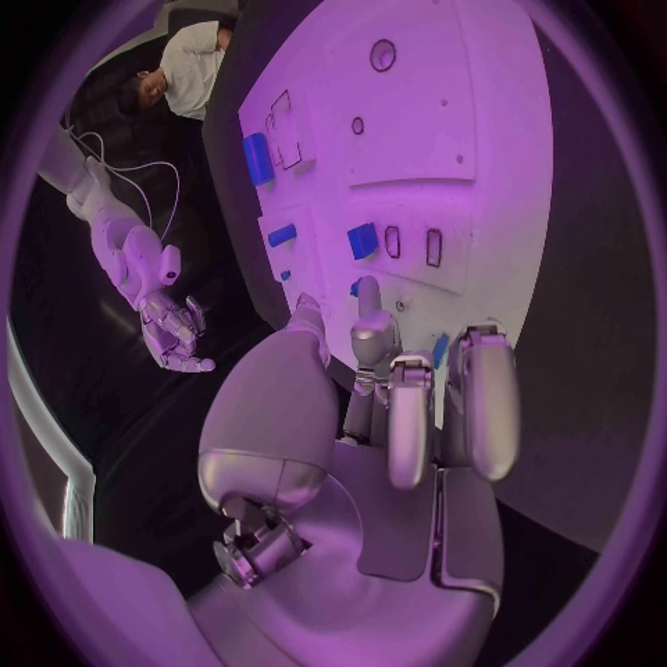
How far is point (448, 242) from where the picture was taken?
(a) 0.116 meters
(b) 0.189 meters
(a) 0.116 meters
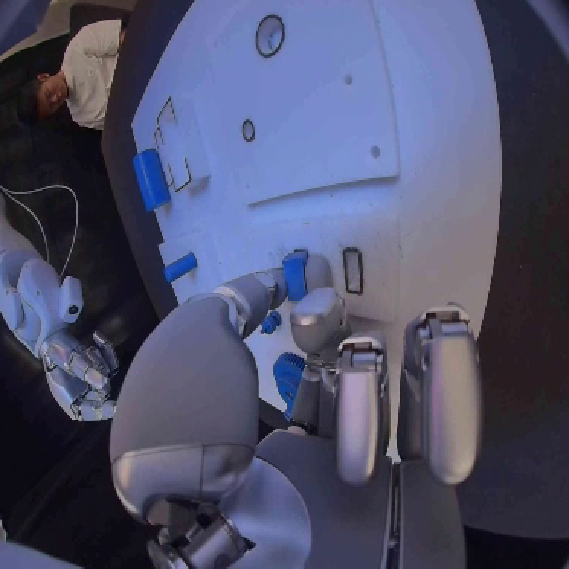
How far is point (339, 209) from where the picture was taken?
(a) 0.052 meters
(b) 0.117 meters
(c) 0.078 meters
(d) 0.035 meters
(b) 0.117 meters
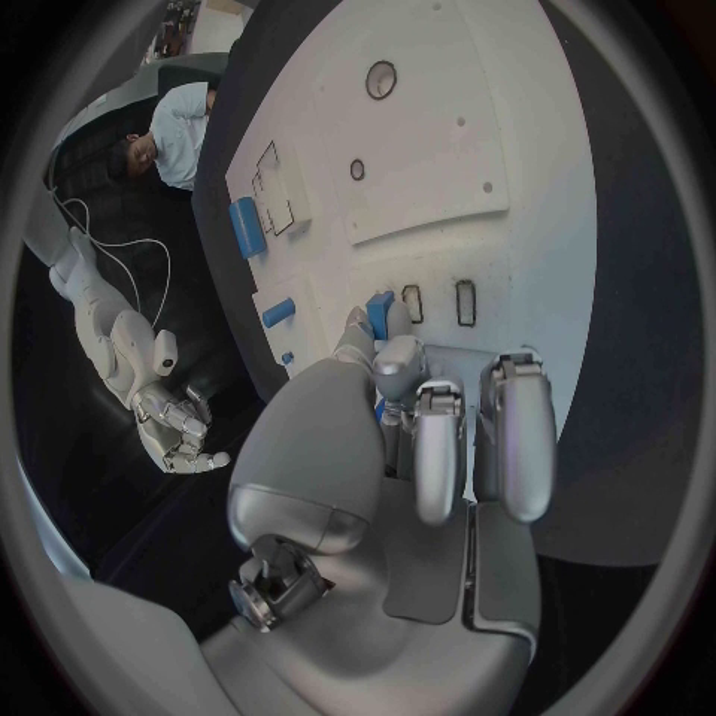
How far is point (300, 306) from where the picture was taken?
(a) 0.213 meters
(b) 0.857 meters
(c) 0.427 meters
(a) 0.213 meters
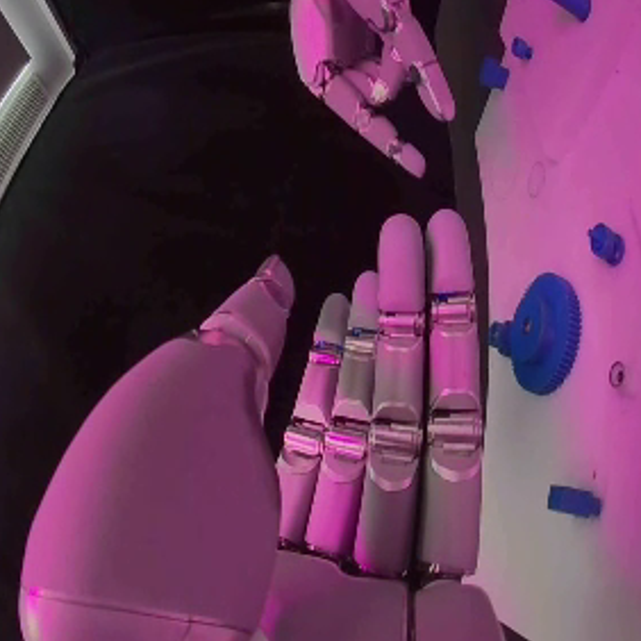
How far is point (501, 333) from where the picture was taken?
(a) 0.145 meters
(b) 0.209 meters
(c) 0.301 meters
(b) 0.209 meters
